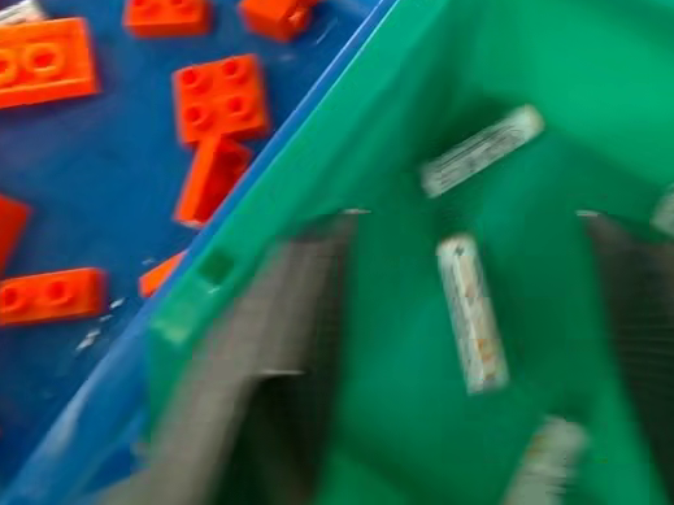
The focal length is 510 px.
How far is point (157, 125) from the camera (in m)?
0.207
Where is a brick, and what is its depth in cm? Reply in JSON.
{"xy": [38, 62], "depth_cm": 20.6}
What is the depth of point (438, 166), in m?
0.200
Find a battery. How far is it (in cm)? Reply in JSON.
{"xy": [485, 371], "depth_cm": 17.5}
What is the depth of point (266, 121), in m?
0.203
